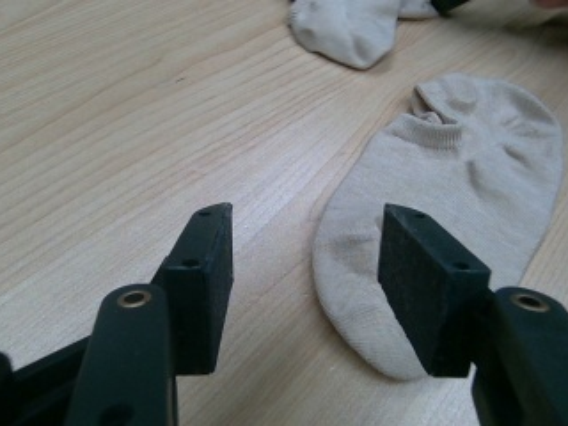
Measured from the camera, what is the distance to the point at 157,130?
18.6 cm

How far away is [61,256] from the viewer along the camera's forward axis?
145 millimetres

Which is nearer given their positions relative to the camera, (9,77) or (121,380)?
(121,380)

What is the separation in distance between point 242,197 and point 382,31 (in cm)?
14.3

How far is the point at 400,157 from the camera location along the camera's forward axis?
189mm

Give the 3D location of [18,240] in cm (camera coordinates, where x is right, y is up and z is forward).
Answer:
(-10.4, -1.1, 14.6)

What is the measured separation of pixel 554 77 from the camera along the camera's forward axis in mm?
251

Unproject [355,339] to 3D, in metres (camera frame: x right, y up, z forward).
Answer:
(0.025, -0.045, 0.137)

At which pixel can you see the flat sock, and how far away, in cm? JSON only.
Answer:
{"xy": [442, 178], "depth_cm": 18.5}

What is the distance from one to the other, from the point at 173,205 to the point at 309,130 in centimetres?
8.0

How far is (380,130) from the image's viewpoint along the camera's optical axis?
200mm

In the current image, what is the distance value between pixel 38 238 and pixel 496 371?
0.515 feet

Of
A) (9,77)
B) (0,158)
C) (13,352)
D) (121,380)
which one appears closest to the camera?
(121,380)

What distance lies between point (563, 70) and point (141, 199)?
0.908 feet

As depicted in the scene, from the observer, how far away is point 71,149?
0.17 meters

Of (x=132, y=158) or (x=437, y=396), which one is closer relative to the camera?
(x=437, y=396)

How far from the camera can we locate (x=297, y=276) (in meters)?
0.15

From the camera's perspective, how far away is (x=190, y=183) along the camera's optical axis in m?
0.17
